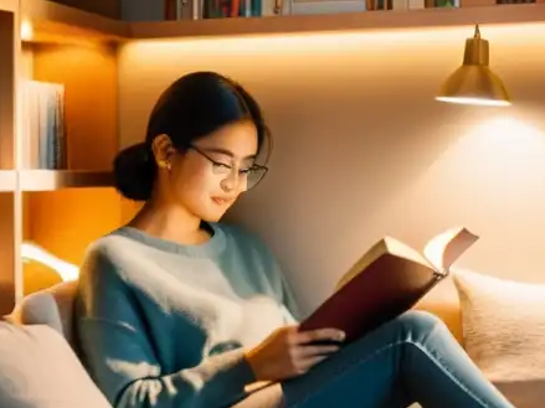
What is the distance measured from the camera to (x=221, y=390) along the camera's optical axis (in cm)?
307

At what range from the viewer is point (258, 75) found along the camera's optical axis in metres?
4.14

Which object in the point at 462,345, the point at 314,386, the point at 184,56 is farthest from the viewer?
the point at 184,56

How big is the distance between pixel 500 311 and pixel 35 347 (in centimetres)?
117

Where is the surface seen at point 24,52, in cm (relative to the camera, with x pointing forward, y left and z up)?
(429, 79, 48)

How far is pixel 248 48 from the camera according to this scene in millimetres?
4149

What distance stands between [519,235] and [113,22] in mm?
1374

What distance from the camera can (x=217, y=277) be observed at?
3535 millimetres

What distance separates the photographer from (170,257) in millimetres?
3447

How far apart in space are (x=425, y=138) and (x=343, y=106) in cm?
27

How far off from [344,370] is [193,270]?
62 centimetres

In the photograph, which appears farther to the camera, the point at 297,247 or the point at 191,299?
the point at 297,247

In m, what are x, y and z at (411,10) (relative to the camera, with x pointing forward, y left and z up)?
(3.79, -0.39, 0.55)

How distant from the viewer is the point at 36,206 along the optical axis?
14.3 feet

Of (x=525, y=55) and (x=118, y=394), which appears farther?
(x=525, y=55)

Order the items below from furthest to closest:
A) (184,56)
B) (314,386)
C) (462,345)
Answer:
(184,56), (462,345), (314,386)

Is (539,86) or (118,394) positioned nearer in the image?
(118,394)

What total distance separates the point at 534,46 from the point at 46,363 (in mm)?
1719

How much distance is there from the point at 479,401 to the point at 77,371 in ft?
2.90

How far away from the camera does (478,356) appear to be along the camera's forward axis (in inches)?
133

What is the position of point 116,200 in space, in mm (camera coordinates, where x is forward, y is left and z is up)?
(4317, 498, 12)

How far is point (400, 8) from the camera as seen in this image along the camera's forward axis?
3843 mm

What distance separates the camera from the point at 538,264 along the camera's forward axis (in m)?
3.83
